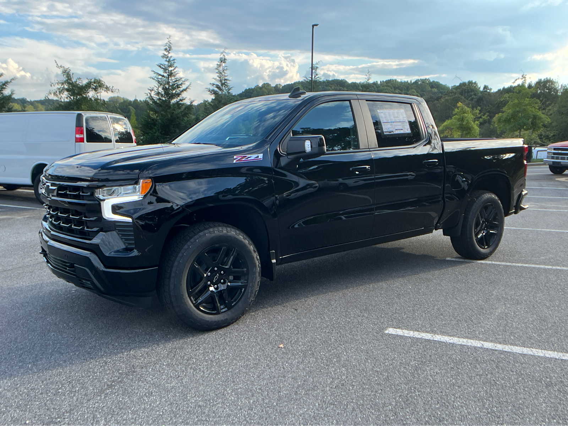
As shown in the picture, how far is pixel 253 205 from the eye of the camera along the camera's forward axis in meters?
3.82

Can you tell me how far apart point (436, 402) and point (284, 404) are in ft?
2.87

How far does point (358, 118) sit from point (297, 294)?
1857 millimetres

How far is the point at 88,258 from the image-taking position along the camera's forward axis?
3.34 m

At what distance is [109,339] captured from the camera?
355 centimetres

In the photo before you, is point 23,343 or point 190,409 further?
point 23,343

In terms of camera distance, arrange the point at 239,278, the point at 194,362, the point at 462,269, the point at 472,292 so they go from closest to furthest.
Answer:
the point at 194,362 < the point at 239,278 < the point at 472,292 < the point at 462,269

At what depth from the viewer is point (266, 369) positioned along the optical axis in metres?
3.07

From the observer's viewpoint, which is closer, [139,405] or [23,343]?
[139,405]

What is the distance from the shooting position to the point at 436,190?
17.0 feet

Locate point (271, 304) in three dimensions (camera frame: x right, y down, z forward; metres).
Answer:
(-0.11, 0.86, 4.32)

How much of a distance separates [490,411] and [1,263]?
5.65 m

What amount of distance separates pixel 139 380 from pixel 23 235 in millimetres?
5568

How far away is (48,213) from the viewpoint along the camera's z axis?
12.9ft

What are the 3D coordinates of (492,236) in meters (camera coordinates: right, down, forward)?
(2.65, 0.30, 5.89)

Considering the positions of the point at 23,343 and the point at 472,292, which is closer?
the point at 23,343

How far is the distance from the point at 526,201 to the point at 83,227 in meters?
11.1

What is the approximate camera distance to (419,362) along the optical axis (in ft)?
10.3

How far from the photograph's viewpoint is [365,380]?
9.57ft

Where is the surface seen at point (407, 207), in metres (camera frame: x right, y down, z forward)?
(1.31, -0.06, 4.93)

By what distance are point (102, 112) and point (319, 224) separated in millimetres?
8838

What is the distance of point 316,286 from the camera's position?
4.85 meters

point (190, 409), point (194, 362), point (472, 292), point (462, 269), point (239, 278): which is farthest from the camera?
point (462, 269)
